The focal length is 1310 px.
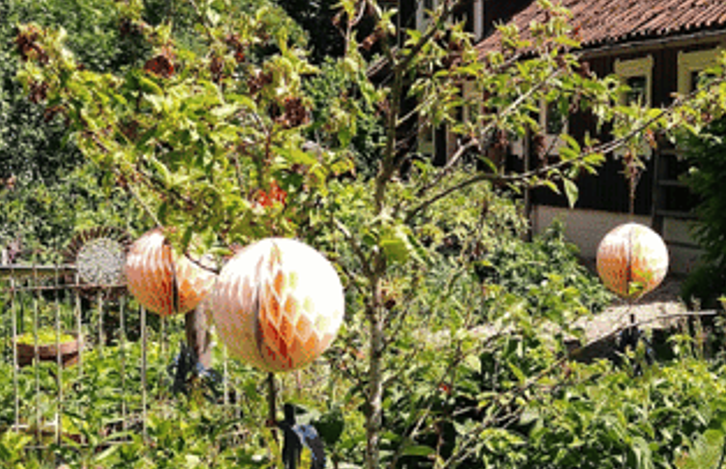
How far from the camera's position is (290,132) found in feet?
10.3

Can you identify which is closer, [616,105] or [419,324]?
[616,105]

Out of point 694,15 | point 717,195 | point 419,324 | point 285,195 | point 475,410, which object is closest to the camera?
point 285,195

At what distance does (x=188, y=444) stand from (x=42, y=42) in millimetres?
1148

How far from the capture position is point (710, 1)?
526 inches

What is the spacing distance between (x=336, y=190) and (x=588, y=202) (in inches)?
599

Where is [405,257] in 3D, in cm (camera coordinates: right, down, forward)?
(10, 5, 289)

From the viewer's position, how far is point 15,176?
13508 mm

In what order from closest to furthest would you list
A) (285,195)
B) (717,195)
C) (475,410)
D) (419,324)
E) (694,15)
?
1. (285,195)
2. (475,410)
3. (419,324)
4. (717,195)
5. (694,15)

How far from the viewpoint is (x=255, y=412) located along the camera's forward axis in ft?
13.7

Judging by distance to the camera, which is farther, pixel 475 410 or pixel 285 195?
pixel 475 410

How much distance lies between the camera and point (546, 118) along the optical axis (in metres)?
4.05

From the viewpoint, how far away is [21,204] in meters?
12.9

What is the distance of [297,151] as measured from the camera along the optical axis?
9.84ft

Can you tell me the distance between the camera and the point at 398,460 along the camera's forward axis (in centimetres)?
382

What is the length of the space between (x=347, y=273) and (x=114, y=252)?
528cm

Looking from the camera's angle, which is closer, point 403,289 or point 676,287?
point 403,289

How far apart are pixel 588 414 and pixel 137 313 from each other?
6990mm

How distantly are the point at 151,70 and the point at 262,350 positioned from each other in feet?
2.83

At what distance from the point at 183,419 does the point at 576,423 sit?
1141 mm

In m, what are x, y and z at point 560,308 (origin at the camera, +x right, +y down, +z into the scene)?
(0.57, 0.21, 3.72)

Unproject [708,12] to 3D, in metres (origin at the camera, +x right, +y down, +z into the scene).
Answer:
(3.47, -2.23, 13.01)

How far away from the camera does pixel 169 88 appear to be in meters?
3.06
